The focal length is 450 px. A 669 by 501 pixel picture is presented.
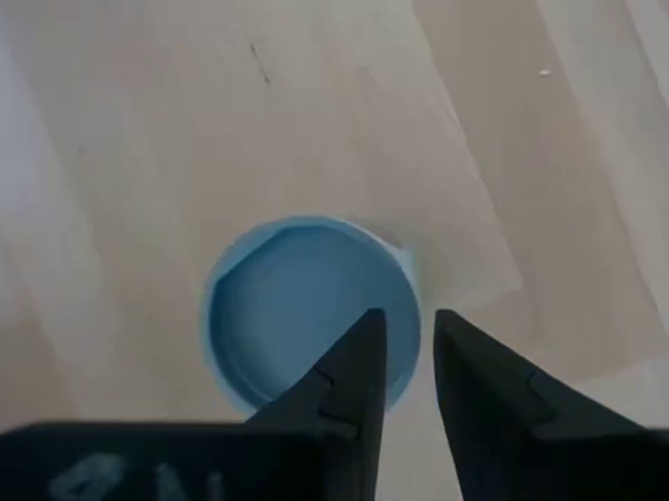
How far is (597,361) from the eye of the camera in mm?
189

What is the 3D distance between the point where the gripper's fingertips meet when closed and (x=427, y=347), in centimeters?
10.4

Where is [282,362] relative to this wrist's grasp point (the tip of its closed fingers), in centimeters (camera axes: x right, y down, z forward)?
(-3.5, 1.8, 3.7)

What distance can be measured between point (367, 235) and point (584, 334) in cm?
12.2

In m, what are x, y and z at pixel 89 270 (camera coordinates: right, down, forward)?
(-0.125, 0.010, 0.240)

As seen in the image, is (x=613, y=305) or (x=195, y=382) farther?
(x=195, y=382)

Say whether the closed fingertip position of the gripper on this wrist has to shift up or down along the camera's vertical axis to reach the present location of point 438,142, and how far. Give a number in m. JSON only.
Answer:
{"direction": "up", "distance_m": 0.066}

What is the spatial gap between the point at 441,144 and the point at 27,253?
0.221m

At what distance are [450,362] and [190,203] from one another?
6.85 inches

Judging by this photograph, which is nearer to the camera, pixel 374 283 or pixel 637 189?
pixel 374 283

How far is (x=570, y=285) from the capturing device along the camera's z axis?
189mm

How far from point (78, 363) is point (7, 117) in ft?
0.438

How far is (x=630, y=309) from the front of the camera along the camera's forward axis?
18.4 centimetres

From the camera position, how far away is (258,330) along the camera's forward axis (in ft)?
0.477

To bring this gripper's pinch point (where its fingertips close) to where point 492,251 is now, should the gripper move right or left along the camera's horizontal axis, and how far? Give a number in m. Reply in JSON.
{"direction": "right", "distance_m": 0.052}

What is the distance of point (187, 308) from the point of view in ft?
0.753

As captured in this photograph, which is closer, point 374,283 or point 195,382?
point 374,283

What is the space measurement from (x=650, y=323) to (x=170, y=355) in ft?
0.739

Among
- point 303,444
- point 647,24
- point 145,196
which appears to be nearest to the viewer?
point 303,444

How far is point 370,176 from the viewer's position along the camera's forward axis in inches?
8.04

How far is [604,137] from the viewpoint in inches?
7.13

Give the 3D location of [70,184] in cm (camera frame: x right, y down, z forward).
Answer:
(-13.4, -3.4, 23.8)

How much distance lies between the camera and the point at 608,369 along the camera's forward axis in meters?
0.188

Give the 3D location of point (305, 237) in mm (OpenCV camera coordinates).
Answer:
(-8, -4, 138)

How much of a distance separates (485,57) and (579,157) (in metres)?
0.059

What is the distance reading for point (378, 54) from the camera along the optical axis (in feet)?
0.653

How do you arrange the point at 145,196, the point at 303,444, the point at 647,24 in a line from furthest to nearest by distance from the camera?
1. the point at 145,196
2. the point at 647,24
3. the point at 303,444
